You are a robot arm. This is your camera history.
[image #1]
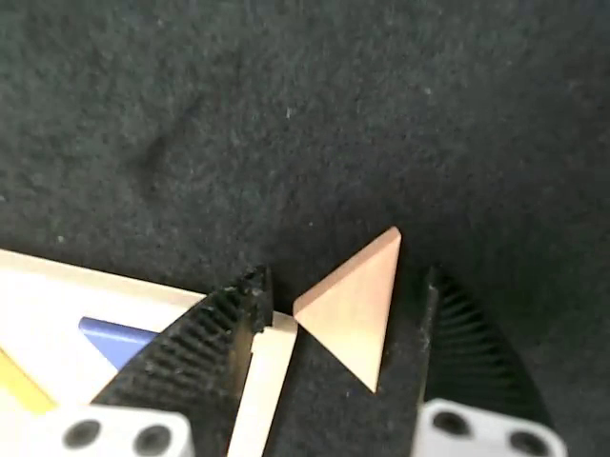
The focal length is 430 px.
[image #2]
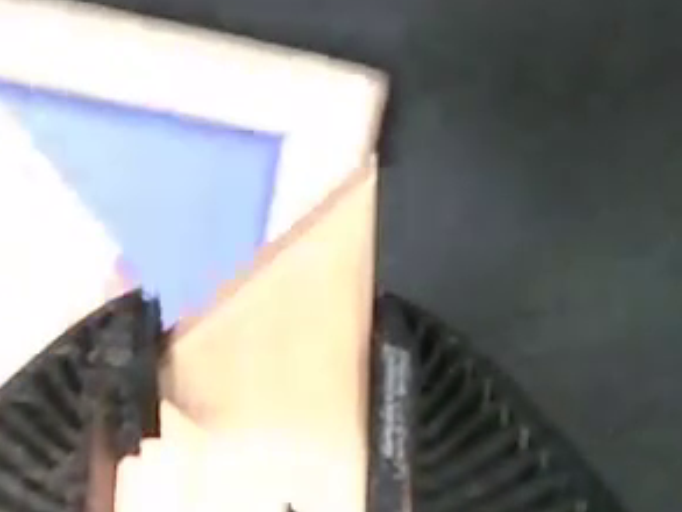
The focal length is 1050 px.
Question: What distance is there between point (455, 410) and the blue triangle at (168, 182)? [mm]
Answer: 72 millimetres

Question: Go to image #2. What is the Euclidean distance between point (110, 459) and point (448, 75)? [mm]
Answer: 83 millimetres

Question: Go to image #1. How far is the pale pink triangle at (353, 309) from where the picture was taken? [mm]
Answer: 116 millimetres

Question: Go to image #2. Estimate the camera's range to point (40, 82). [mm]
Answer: 161 millimetres

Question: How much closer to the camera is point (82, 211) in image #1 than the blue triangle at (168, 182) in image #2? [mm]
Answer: 50 millimetres

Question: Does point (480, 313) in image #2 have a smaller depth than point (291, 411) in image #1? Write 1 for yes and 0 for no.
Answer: 0

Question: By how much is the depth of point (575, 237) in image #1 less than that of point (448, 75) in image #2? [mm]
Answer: 49 millimetres

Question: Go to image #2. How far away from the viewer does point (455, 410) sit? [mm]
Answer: 112 millimetres

